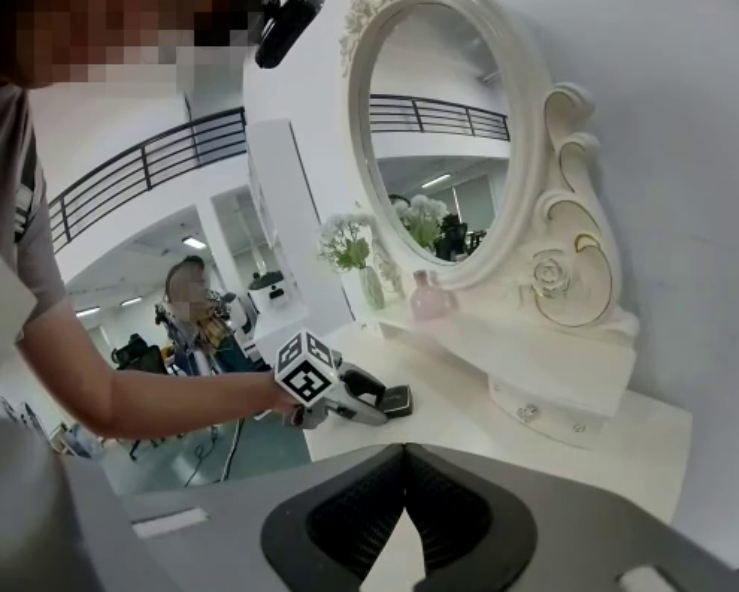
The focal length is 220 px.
Question: What's the z-distance of the surface at (308, 262) from the camera?
Answer: 133.6cm

Question: What's the z-distance of the surface at (353, 386) from the camera?
Answer: 40.3cm

Question: What's the z-distance of the surface at (336, 198) from the camera?
Answer: 95.7cm

Question: What's the z-distance of the surface at (245, 381) from the camera?
Answer: 30.4cm

Question: What's the z-distance of the surface at (273, 210) from the camera?
Answer: 123.6cm

